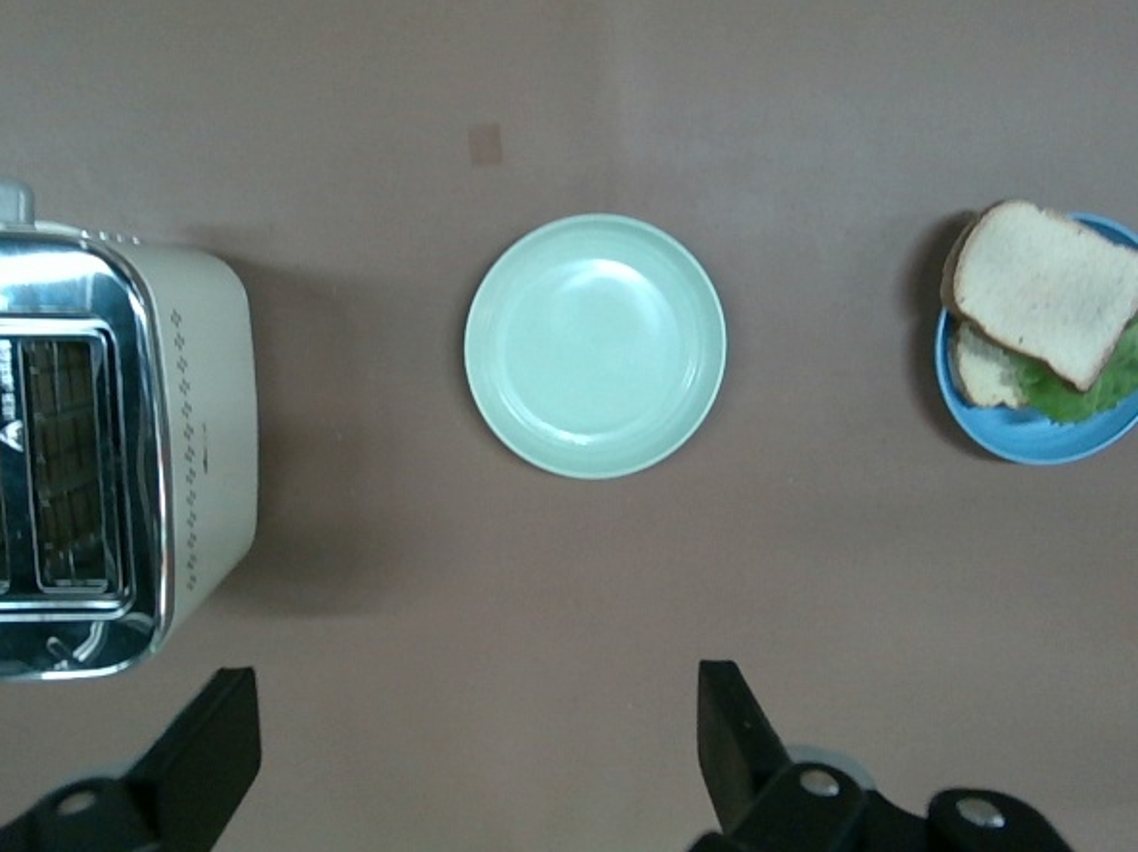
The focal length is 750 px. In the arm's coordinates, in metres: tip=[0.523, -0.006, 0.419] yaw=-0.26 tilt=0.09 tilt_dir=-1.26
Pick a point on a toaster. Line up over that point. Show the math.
Toaster: at (83, 367)
Spot straight below the gripper: (492, 396)
Offset right in the image ≈ -0.224 m
Offset up in the image ≈ 0.044 m
Image right, in the arm's axes = (cos(yaw), sin(yaw)) = (cos(-0.26), sin(-0.26)) = (0.966, -0.257)
Image up, in the arm's axes = (-sin(yaw), cos(yaw)) = (0.257, 0.966)
Move = offset right * image right + offset up * image up = -0.224 * (0.966, -0.257) + 0.044 * (0.257, 0.966) = (-0.205, 0.100) m
New position = tip + move = (0.523, -0.006) + (-0.205, 0.100) = (0.318, 0.094) m
Distance to move = sqrt((-0.205)^2 + 0.100^2) = 0.228 m
Lined up before moving (within 0.02 m)? 0.228 >= 0.02, so no
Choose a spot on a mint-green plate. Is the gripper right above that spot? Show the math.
Mint-green plate: at (593, 334)
Spot straight below the gripper: (492, 396)
Offset right in the image ≈ 0.080 m
Offset up in the image ≈ 0.044 m
Image right, in the arm's axes = (cos(yaw), sin(yaw)) = (cos(-0.26), sin(-0.26)) = (0.966, -0.257)
Image up, in the arm's axes = (-sin(yaw), cos(yaw)) = (0.257, 0.966)
Move = offset right * image right + offset up * image up = 0.080 * (0.966, -0.257) + 0.044 * (0.257, 0.966) = (0.089, 0.022) m
New position = tip + move = (0.523, -0.006) + (0.089, 0.022) = (0.612, 0.016) m
Distance to move = sqrt(0.089^2 + 0.022^2) = 0.092 m
Lined up (within 0.02 m)? 0.092 >= 0.02, so no
